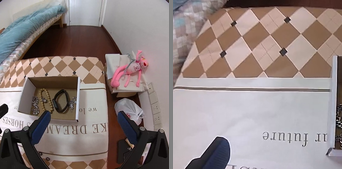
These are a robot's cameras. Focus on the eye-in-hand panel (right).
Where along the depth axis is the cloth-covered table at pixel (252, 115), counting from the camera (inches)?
About 11.4 inches

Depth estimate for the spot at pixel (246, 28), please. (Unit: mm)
About 384 millimeters

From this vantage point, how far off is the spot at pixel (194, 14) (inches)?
About 18.1 inches

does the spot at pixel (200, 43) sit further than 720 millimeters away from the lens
No

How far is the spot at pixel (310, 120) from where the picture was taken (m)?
About 0.261 meters

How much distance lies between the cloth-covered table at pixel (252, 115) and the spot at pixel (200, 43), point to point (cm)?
About 21.3 centimeters

